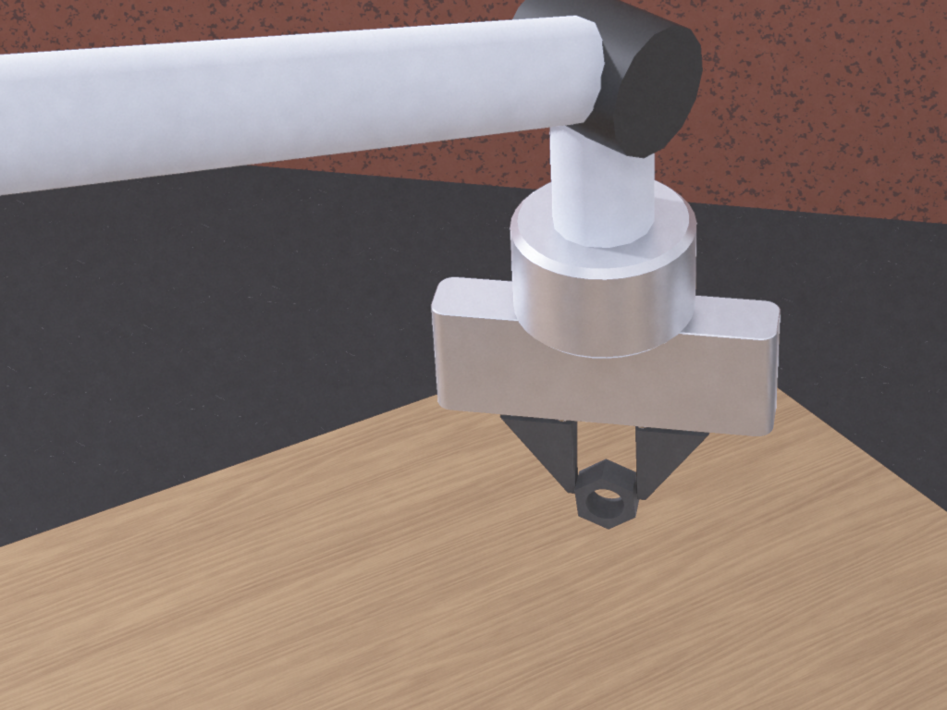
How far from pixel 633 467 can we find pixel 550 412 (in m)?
0.48

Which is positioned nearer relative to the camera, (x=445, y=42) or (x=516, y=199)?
(x=445, y=42)

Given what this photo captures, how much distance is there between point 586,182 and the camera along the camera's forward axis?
0.91 metres

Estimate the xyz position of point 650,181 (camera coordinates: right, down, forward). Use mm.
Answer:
(70, -68, 921)

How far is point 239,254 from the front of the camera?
2974 millimetres

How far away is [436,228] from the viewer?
3.05 meters

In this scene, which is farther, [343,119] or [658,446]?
[658,446]

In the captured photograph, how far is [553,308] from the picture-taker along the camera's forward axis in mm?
930

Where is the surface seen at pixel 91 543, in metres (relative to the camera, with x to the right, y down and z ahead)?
(-0.226, 0.111, 1.385)

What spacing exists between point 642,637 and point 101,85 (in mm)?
715

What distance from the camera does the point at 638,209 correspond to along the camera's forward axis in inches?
36.23

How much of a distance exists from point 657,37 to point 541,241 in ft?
0.34

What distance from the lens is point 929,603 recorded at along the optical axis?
4.481 ft

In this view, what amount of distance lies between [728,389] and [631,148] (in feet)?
0.43

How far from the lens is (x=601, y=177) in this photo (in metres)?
0.91

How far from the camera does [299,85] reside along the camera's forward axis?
748 mm
